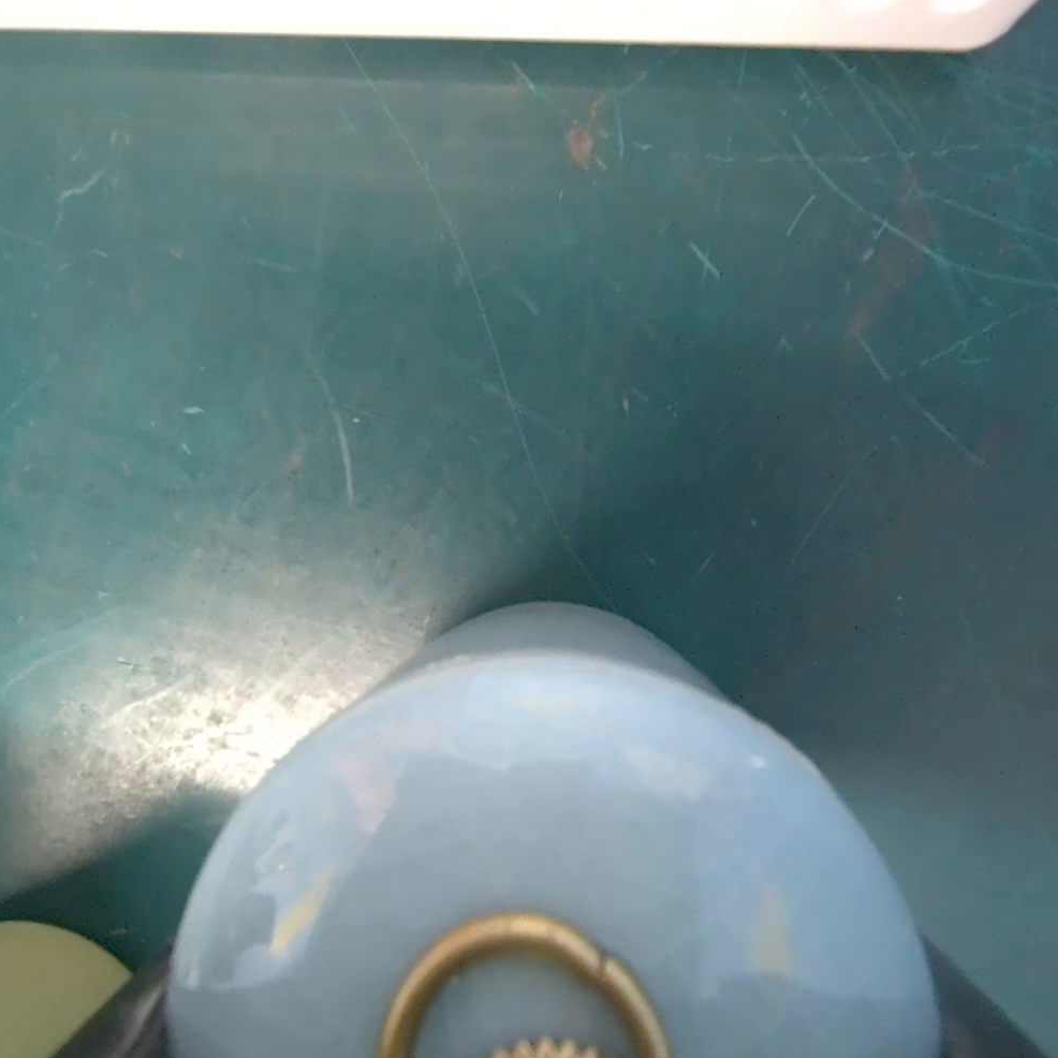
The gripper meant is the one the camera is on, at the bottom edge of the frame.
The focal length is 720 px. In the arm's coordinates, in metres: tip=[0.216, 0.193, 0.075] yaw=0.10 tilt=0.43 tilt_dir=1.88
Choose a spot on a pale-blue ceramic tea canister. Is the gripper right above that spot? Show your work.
Pale-blue ceramic tea canister: at (541, 834)
Going straight down, the gripper lands at: (513, 992)
Error right in the picture ≈ 0.005 m
Error up in the picture ≈ 0.029 m
Picture right, in the arm's axes = (cos(yaw), sin(yaw)) = (cos(0.10), sin(0.10)) = (0.995, 0.100)
Picture up, in the arm's axes = (-sin(yaw), cos(yaw)) = (-0.100, 0.995)
Move = error right · picture right + error up · picture up = 0.005 · (0.995, 0.100) + 0.029 · (-0.100, 0.995) = (0.002, 0.029) m
Target = tip + move = (0.216, 0.193) + (0.002, 0.029) = (0.218, 0.222) m
Distance to move = √(0.002² + 0.029²) = 0.029 m
Lined up (within 0.02 m)? 0.029 ≥ 0.02, so no
